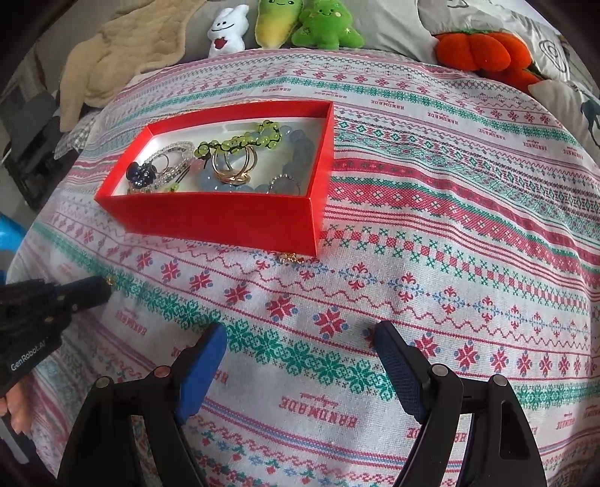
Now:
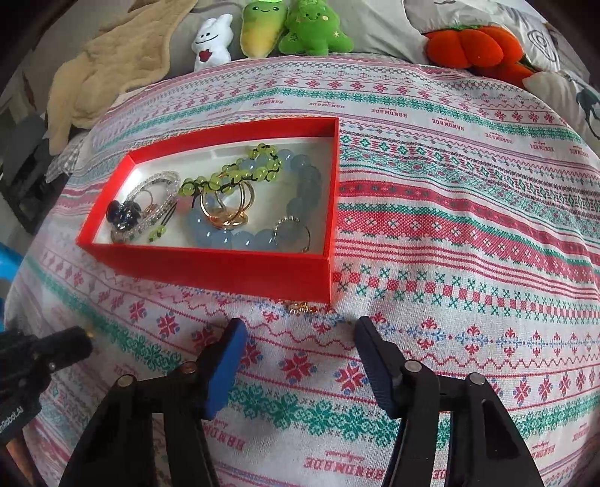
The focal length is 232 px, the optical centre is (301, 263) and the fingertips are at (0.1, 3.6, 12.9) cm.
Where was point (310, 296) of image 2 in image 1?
[298, 246]
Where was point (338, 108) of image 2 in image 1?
[340, 98]
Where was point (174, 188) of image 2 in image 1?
[189, 153]
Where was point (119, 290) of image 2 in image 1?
[128, 245]
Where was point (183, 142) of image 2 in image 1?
[197, 118]
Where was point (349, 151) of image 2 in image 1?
[345, 134]
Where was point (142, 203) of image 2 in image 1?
[158, 167]
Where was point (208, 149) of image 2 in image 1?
[220, 124]
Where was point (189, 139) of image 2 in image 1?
[203, 116]
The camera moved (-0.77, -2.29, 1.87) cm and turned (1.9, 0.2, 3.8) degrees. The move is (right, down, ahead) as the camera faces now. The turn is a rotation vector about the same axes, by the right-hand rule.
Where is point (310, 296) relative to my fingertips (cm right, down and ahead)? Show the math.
Match in image 1: (298, 246)
Lens distortion: small
Without the rotation = (298, 246) rotated by (-1.9, -0.2, -3.8) degrees = (296, 254)
Shift in y = 254 - 296 = -42 px
Pixels from centre = 254 - 263 = -9 px
Depth = (focal length * move down - pixels from centre * move ahead) / shift = (232 * (-2.29) - (-9) * 1.87) / (-42) = (-531.28 - (-16.83)) / (-42) = -514.45 / (-42) = 12.2 cm
Right of the camera = (x - centre x) * depth / focal length = (310 - 301) * 12.2 / 232 = 0.5 cm
Down from the camera = (y - centre y) * depth / focal length = (296 - 263) * 12.2 / 232 = 1.7 cm
Offset = (right, down, depth) - fingertips = (0.5, 1.7, 12.2) - (0.1, 3.6, 12.9) = (0.4, -1.9, -0.7) cm
Between the fingers? no
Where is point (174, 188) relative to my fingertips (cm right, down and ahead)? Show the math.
Match in image 1: (189, 153)
Lens distortion: too large to triangulate
Depth ≈ 13.6 cm
Right of the camera ≈ -8.7 cm
Down from the camera ≈ -5.2 cm
Offset = (right, down, depth) - fingertips = (-8.7, -5.2, 13.6) - (0.1, 3.6, 12.9) = (-8.8, -8.8, 0.7) cm
Between the fingers? no
